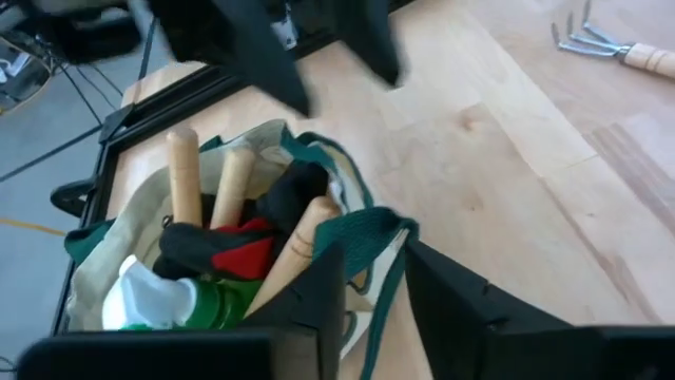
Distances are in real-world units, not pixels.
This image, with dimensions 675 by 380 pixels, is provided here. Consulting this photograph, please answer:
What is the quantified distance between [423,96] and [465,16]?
0.12m

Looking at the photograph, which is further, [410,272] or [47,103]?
[47,103]

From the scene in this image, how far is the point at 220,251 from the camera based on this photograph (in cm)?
15.4

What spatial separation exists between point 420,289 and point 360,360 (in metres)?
0.19

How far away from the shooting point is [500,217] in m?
0.26

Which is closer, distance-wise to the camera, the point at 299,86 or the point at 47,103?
the point at 299,86

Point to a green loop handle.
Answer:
(368, 228)

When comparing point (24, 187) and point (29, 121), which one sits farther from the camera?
point (29, 121)

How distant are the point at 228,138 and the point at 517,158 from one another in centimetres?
33.4

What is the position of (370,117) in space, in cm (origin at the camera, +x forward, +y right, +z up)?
(36.7, 3.3, 8.1)

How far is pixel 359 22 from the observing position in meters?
0.12

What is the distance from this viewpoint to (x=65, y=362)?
0.04 metres

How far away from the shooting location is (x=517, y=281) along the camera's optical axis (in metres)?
0.24

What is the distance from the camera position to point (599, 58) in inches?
11.75

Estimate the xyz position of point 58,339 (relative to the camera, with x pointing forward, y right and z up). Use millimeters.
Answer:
(36, -30, -15)

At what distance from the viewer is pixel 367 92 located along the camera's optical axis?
0.39 metres

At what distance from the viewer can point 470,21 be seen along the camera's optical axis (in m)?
0.38

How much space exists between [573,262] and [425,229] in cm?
10.4
